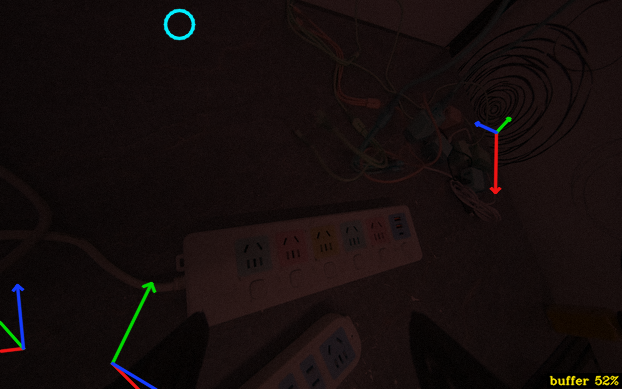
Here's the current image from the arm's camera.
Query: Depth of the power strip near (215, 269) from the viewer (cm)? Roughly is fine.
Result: About 20 cm.
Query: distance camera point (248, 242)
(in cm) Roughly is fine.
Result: Its depth is about 22 cm.
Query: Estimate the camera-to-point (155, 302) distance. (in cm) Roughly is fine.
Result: It's about 20 cm away.
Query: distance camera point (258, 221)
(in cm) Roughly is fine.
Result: 26 cm.
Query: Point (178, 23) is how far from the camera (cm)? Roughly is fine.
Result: It's roughly 29 cm from the lens.
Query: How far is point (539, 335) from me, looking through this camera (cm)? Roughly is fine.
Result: 42 cm from the camera.
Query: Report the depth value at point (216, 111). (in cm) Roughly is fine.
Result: 28 cm or so.
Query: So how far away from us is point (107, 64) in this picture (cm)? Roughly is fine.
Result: Roughly 24 cm from the viewpoint.
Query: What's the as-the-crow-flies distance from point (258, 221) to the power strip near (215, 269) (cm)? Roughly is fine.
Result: roughly 7 cm
